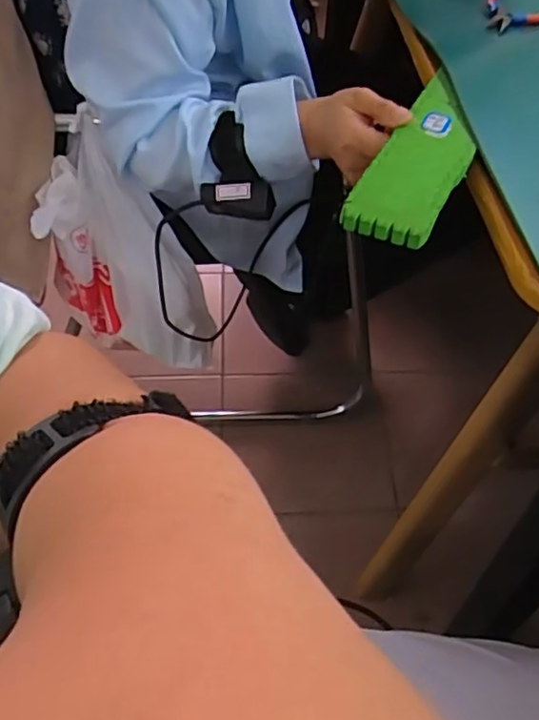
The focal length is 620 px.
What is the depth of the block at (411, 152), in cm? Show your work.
Edge pixels: (449, 83), (343, 229)
Actual size ≈ 13.9 cm
Apparent size = √((449 − 343)² + (229 − 83)²) = 180 px
Distance = focal length × actual size ÷ apparent size = 620 × 13.9 ÷ 180 = 47.9 cm
